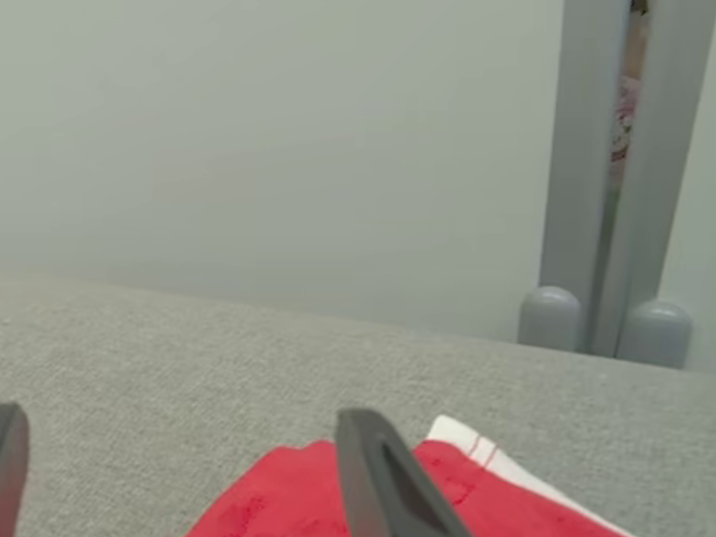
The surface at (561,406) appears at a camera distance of 30.2 centimetres.
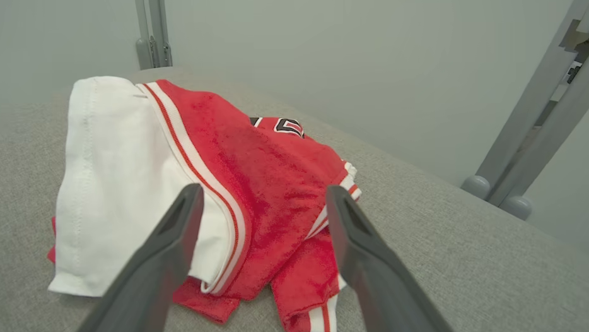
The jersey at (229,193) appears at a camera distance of 19.5 centimetres.
